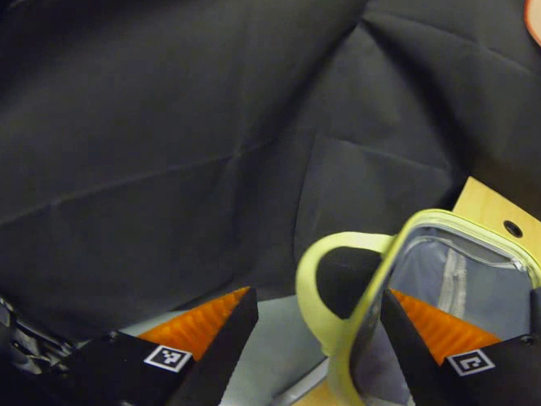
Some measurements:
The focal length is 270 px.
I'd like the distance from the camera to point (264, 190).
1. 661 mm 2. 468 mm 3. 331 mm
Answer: 1
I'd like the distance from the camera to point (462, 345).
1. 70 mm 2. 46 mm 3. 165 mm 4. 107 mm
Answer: 1
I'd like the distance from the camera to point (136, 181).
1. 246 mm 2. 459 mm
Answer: 2
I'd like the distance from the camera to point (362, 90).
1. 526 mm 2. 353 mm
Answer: 1
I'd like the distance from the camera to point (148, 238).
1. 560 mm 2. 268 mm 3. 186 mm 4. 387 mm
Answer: 1
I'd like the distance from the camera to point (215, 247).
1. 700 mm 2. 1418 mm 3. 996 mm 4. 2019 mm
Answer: 1
